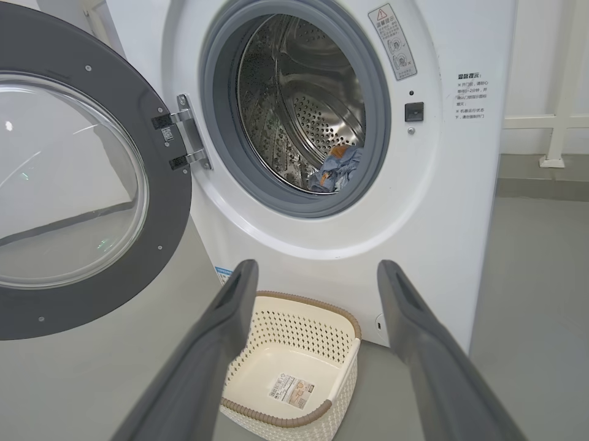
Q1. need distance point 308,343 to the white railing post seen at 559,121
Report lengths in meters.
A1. Roughly 0.850 meters in a straight line.

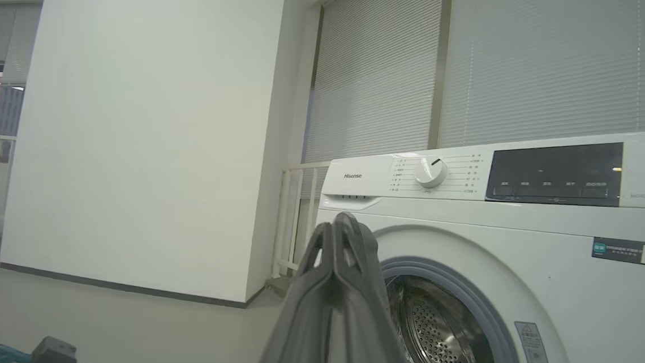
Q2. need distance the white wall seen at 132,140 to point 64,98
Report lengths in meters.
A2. Roughly 0.456 meters in a straight line.

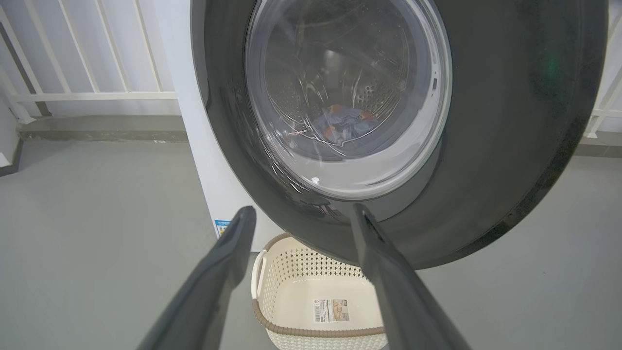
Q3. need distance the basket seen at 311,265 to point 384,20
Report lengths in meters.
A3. Roughly 0.510 meters in a straight line.

